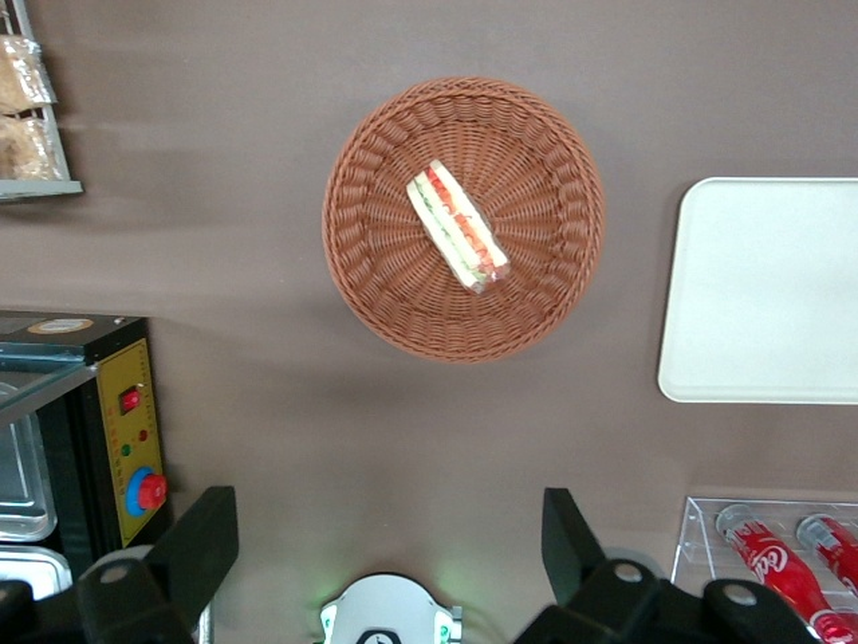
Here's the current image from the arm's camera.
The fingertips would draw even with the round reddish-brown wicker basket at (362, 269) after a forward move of 43.6 centimeters.
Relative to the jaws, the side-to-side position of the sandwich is 3.9 centimeters to the right.
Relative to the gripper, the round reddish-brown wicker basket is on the left.
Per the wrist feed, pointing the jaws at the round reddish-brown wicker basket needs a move up.
